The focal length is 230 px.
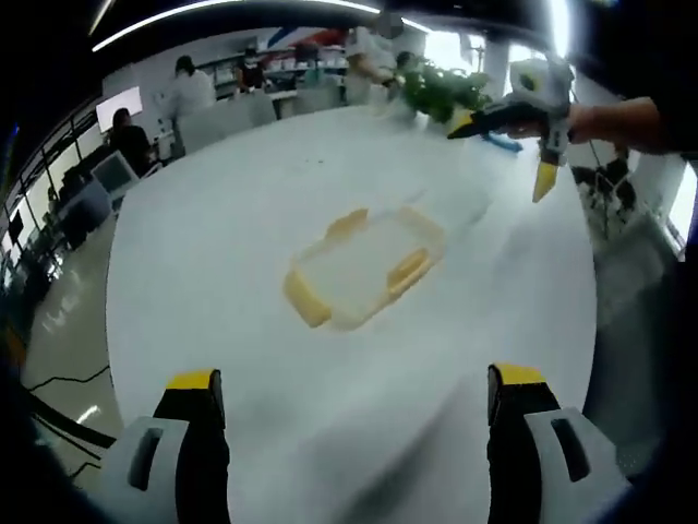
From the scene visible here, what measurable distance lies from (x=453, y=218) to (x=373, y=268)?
0.530ft

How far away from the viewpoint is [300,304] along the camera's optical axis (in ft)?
0.731

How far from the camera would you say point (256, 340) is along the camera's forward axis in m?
0.195

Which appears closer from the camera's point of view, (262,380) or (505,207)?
(262,380)

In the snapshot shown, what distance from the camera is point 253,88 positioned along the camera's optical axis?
2695 mm

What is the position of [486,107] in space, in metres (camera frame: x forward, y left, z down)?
(0.242, -0.192, -0.226)

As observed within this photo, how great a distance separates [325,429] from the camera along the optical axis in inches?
5.62

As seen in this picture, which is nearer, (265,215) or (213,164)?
(265,215)

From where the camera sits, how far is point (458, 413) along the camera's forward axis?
0.147 meters

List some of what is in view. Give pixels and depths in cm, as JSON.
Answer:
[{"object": "container", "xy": [363, 265], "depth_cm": 25.8}]

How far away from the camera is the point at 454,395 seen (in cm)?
15.8

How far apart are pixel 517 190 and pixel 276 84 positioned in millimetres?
4920

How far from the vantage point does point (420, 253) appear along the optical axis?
225mm

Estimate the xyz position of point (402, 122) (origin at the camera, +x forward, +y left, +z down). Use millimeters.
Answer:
(785, -187, -550)

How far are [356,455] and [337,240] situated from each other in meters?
0.227

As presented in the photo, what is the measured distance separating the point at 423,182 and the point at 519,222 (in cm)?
19.4

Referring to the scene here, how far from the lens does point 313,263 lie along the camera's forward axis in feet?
0.856

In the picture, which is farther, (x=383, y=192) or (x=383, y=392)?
(x=383, y=192)
